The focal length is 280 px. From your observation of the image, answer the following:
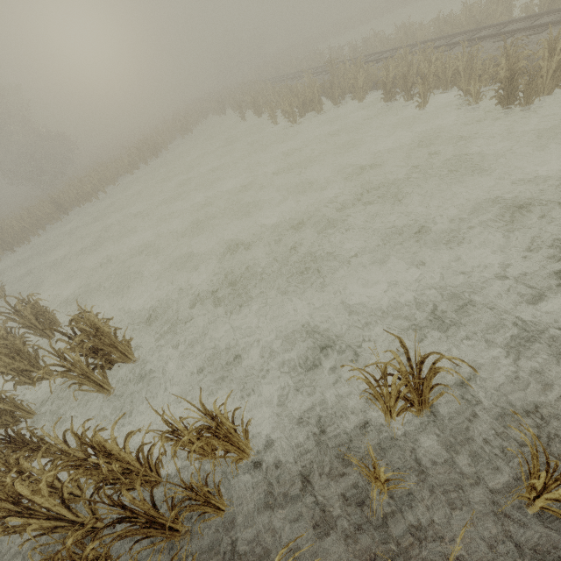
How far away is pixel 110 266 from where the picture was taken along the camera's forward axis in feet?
40.1

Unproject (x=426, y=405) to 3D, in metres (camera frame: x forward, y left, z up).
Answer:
(3.75, -1.95, -1.67)

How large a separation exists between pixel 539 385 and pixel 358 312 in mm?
2789

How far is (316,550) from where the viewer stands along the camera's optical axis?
333cm

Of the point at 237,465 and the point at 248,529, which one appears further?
the point at 237,465

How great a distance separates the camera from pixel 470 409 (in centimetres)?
379

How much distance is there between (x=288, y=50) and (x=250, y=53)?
15314 millimetres

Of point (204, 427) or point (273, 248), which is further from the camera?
point (273, 248)

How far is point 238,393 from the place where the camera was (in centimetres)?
532

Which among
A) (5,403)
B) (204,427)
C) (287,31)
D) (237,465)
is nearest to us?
(204,427)

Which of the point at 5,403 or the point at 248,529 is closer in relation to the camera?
the point at 248,529

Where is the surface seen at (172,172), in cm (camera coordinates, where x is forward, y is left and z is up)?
(2089, 806, 806)

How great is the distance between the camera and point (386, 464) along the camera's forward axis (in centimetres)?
369

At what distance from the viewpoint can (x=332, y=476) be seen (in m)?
3.80

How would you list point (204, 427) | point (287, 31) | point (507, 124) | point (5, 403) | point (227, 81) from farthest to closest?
point (287, 31), point (227, 81), point (507, 124), point (5, 403), point (204, 427)

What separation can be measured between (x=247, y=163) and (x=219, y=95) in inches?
852

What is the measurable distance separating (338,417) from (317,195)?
7.70 metres

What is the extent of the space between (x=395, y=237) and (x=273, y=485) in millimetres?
5762

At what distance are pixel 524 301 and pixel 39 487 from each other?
289 inches

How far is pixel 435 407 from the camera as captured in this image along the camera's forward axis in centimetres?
396

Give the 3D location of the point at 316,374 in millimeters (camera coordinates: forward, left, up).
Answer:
(5012, -634, -1684)

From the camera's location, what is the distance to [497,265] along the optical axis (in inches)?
208
